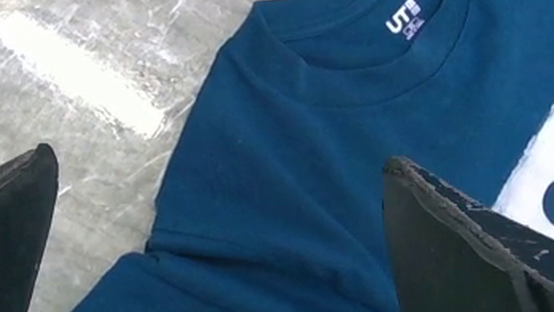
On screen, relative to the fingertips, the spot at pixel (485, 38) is higher.
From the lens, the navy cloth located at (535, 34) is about 38.1 cm away.
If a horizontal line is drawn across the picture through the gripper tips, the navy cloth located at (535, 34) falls above it.
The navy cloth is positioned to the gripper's right.
